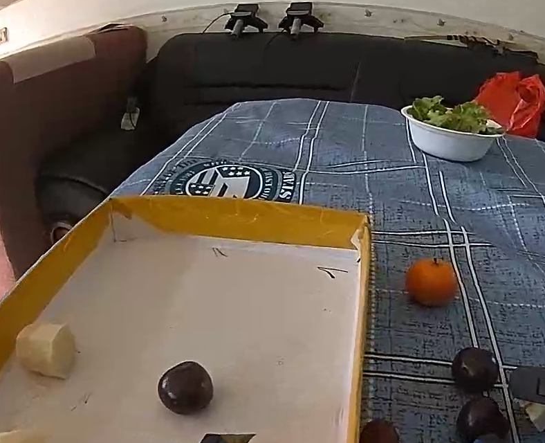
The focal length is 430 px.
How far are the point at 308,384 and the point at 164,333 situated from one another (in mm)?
102

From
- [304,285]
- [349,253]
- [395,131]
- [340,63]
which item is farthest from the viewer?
[340,63]

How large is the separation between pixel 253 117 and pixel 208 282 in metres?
0.421

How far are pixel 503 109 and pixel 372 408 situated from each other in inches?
43.54

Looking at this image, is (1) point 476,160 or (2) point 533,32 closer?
(1) point 476,160

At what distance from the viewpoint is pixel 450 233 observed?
14.30 inches

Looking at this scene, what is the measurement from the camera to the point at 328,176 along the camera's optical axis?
1.626ft

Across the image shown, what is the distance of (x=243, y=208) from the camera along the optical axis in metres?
0.349

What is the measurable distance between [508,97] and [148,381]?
3.877 ft

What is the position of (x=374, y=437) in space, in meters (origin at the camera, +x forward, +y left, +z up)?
(0.179, -0.047, -0.102)

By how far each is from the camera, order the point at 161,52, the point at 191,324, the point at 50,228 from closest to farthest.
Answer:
the point at 191,324 < the point at 50,228 < the point at 161,52

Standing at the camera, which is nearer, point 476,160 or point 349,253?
point 349,253

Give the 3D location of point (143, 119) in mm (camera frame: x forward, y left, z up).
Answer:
(1644, 525, 429)

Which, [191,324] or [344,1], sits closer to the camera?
[191,324]

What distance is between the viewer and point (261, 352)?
250 millimetres

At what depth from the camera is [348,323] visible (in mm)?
271

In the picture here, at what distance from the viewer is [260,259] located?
341mm

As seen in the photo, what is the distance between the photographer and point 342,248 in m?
0.338

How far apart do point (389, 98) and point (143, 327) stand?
139.5 cm

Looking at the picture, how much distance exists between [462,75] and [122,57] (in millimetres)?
1339

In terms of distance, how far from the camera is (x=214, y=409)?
0.213 meters

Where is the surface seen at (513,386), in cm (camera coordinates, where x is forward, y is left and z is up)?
(18.4, -12.6, -8.3)

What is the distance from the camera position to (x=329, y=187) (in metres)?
0.435
